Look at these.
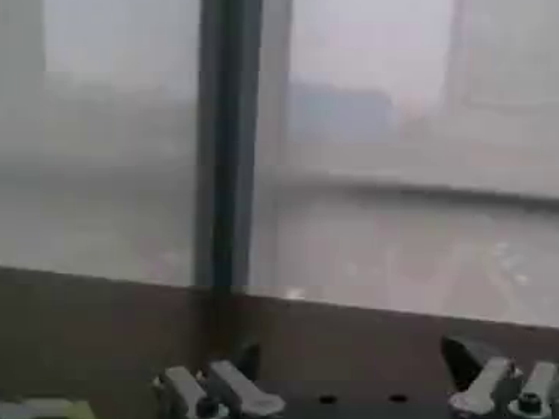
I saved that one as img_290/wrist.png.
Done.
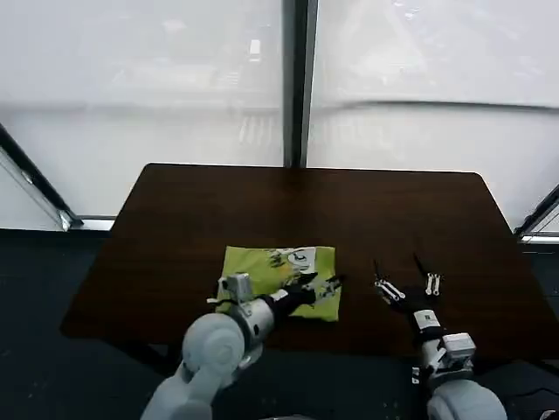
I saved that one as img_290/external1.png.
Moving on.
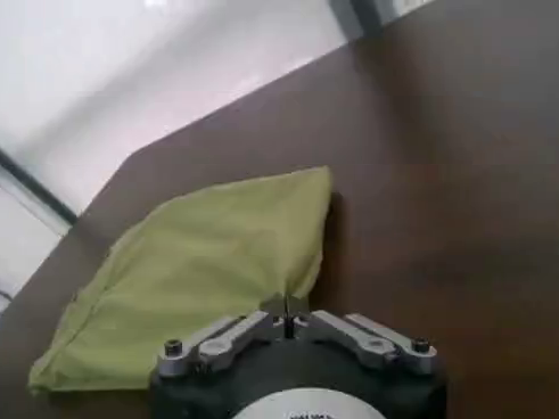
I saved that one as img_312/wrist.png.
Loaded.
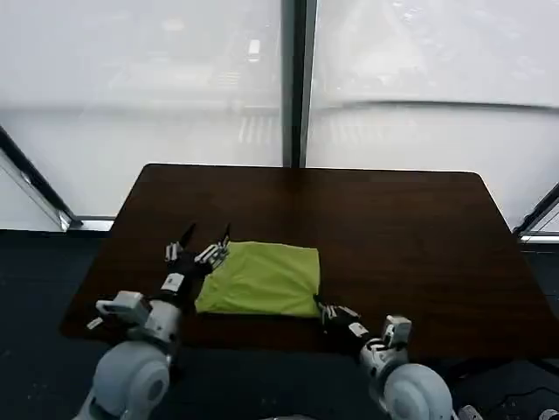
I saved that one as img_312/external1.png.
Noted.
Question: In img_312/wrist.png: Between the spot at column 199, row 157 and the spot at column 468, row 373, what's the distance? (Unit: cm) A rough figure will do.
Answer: 52cm.

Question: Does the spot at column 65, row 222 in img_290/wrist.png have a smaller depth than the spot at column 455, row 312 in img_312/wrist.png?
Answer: No.

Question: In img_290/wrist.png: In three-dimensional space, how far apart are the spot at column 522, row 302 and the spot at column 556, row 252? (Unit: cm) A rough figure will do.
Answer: 11cm.

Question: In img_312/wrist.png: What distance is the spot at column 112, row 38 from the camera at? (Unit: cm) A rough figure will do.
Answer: 78cm.

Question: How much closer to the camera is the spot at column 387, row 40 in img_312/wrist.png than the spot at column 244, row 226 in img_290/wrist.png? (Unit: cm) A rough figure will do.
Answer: 31cm.

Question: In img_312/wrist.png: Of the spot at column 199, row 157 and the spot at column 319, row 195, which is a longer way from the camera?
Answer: The spot at column 199, row 157.

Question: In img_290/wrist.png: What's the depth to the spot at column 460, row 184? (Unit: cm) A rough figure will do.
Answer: 79cm.

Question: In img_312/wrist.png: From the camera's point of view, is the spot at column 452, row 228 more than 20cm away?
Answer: Yes.

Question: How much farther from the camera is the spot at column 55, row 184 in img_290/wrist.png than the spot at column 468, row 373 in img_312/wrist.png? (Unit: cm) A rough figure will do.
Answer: 69cm.

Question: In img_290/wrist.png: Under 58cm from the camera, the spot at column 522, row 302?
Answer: No.

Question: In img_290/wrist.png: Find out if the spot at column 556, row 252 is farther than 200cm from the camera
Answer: No.

